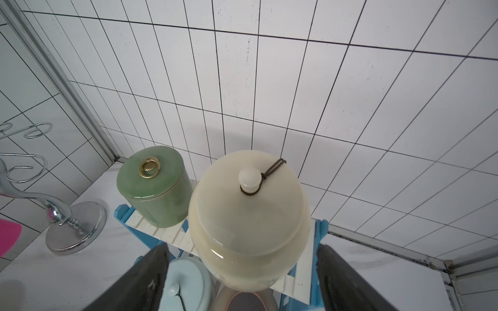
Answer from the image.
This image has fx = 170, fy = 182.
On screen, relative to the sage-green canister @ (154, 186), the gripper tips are lower.
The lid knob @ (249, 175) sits 6.5cm from the gripper's fingertips.
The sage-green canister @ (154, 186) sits 14.9cm from the gripper's fingertips.
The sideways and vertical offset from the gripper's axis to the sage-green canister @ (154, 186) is 10.3cm to the left and 3.2cm down.
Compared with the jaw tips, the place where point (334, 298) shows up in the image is lower.
